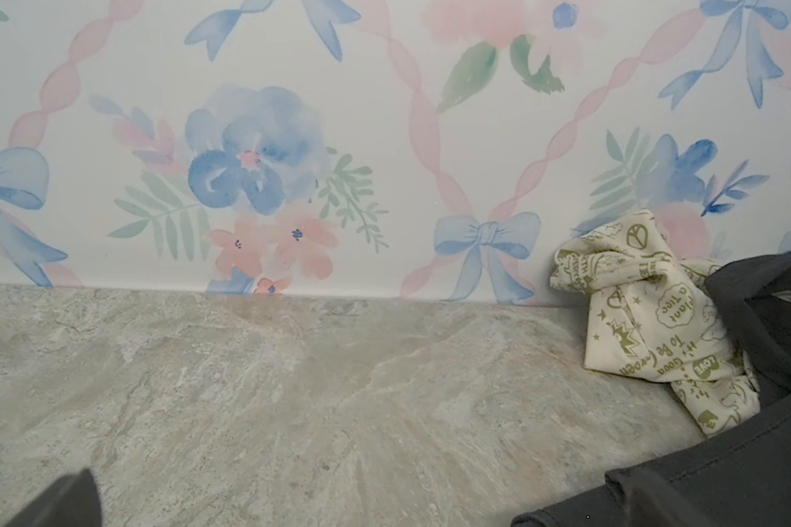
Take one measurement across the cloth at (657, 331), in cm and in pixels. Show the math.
True size ≈ 22.0 cm
Opposite edges: (611, 222), (693, 417)
Size in pixels = √((693 − 611)² + (417 − 222)²) = 212 px
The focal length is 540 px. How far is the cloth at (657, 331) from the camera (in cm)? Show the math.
Distance from the camera = focal length × true size / size in pixels = 540 × 22.0 / 212 = 56.0 cm
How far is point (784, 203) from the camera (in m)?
0.77
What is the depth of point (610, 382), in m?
0.57
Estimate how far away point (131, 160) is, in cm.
55.7
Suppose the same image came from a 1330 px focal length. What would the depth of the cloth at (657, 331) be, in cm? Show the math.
Distance from the camera = focal length × true size / size in pixels = 1330 × 22.0 / 212 = 138.0 cm
